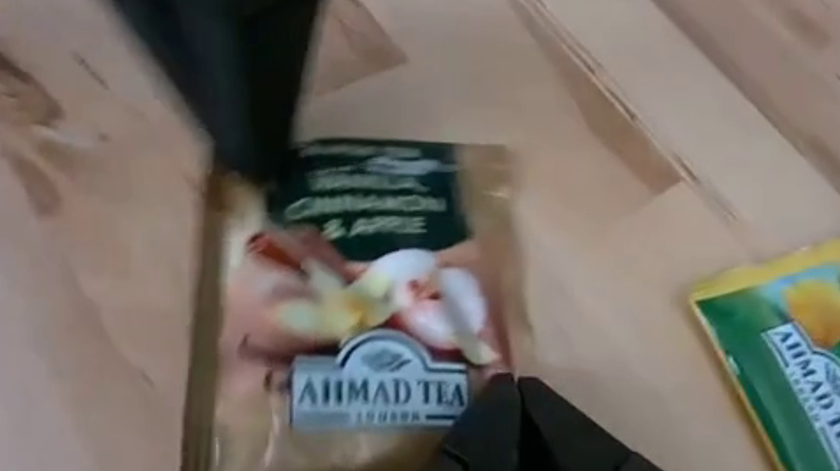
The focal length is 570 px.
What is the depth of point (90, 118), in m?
0.105
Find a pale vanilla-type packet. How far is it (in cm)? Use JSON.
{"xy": [366, 327], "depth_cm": 9.4}
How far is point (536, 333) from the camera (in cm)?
11.1
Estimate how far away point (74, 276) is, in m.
0.093
